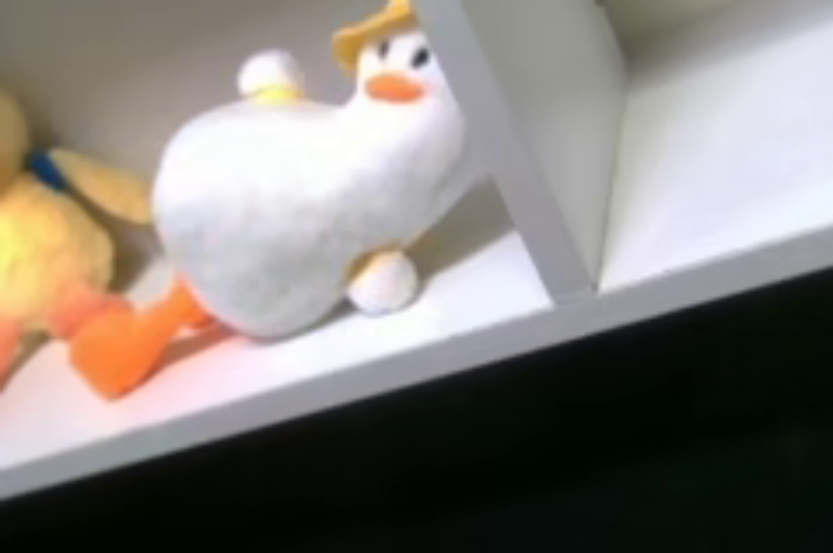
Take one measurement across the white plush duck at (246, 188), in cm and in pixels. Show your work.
Actual span ≈ 7.4 cm
Edge pixels: (213, 113), (307, 328)
Apparent span = sqrt((307 - 213)^2 + (328 - 113)^2) = 235 px
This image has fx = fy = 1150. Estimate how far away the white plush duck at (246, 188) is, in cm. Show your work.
Depth = focal length * actual span / apparent span = 1150 * 7.4 / 235 = 36.2 cm
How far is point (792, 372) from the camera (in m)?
0.392
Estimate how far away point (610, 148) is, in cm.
37.8
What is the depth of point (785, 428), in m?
0.369
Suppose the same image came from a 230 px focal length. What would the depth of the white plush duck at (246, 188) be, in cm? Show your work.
Depth = focal length * actual span / apparent span = 230 * 7.4 / 235 = 7.2 cm
